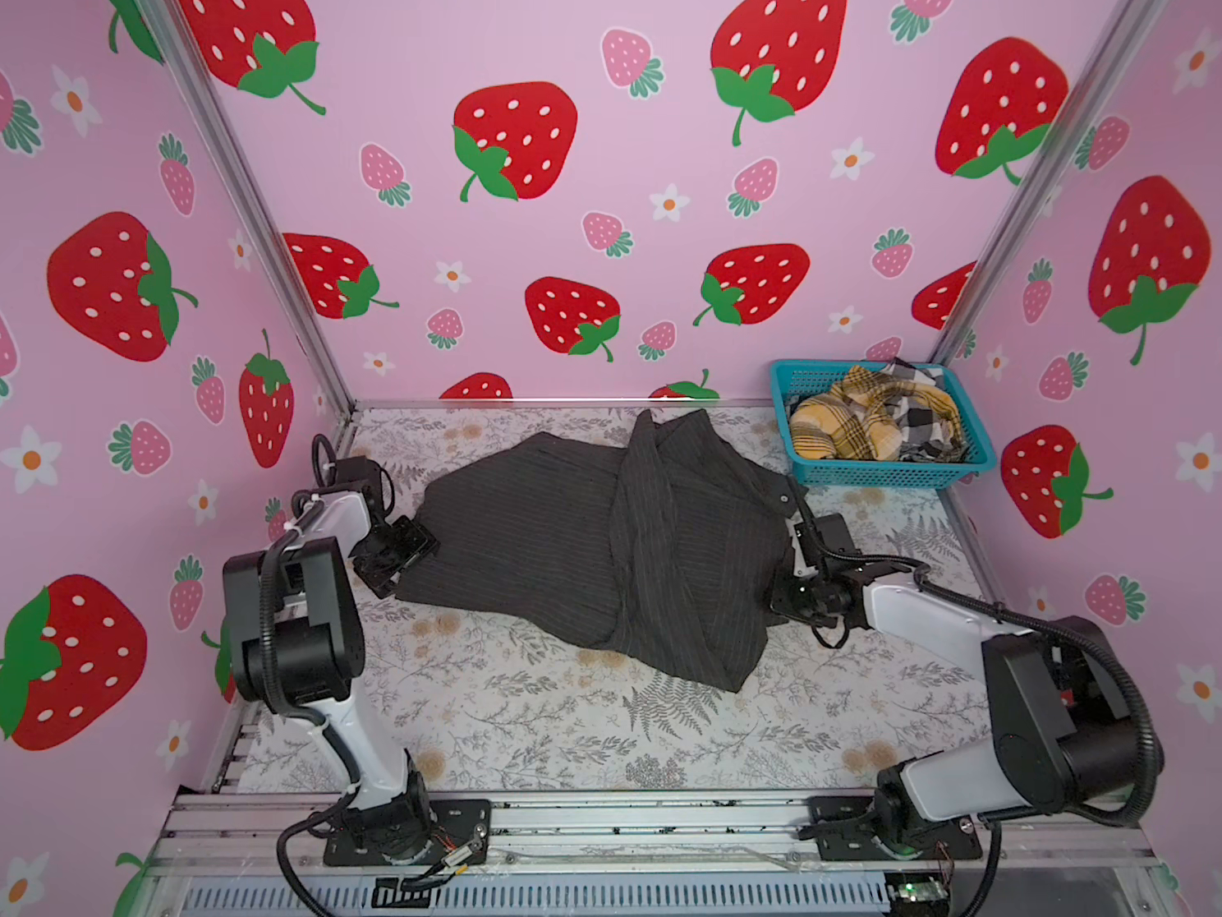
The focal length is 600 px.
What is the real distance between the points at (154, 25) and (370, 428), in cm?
66.6
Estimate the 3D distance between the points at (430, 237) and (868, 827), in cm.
106.4
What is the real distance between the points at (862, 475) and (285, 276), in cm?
104.7
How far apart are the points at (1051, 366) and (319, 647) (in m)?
1.042
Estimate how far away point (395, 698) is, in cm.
86.6
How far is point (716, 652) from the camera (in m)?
0.892
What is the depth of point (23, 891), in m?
0.576
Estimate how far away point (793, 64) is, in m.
0.804
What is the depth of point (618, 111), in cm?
84.8
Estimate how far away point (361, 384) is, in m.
1.231
